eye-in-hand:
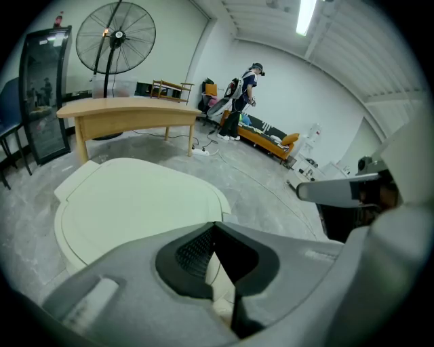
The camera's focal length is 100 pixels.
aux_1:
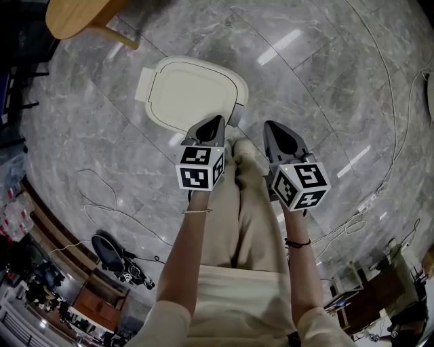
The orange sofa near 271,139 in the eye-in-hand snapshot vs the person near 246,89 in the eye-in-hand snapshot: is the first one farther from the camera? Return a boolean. True
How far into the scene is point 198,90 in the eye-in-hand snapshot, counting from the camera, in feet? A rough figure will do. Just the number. 7
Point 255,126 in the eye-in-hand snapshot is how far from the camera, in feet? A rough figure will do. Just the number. 8
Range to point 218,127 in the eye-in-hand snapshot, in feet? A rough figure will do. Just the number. 8
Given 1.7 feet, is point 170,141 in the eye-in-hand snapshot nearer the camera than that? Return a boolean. False
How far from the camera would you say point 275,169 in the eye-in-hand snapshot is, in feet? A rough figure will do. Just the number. 6
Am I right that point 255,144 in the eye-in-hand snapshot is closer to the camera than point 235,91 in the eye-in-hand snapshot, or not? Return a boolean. False
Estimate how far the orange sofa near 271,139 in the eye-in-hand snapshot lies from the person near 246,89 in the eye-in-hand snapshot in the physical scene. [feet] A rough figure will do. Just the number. 4
